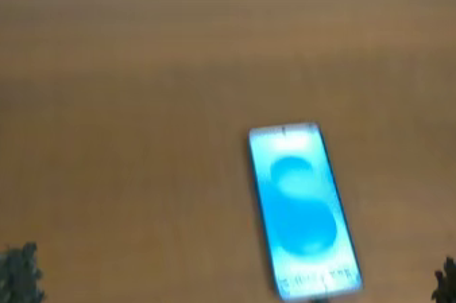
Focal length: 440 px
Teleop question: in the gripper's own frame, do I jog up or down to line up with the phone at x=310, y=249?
Down
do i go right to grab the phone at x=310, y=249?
Yes
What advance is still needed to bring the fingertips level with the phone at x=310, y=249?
22.5 centimetres
